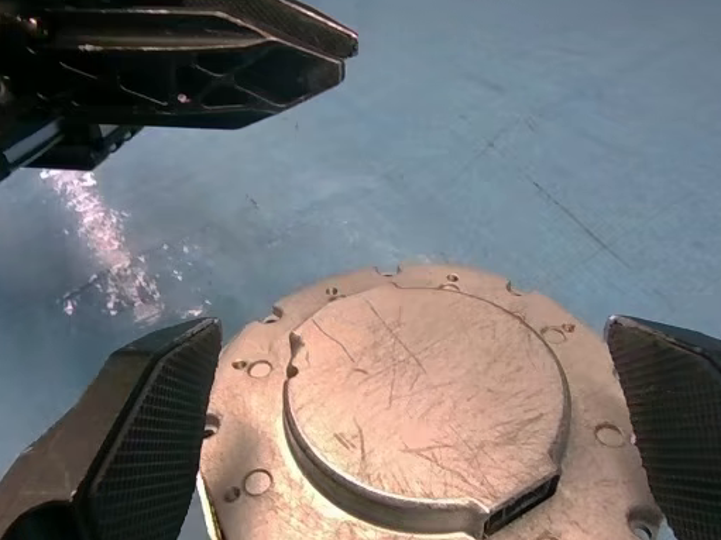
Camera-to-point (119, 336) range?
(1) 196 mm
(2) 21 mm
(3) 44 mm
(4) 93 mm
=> 1
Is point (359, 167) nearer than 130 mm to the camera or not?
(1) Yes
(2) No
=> 2
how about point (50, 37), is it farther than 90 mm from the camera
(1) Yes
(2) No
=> 1
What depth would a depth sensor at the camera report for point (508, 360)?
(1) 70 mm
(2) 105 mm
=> 2
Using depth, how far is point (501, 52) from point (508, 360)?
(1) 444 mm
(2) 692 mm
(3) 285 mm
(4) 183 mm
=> 3
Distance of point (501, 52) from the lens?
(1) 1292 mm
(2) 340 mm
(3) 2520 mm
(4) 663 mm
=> 2
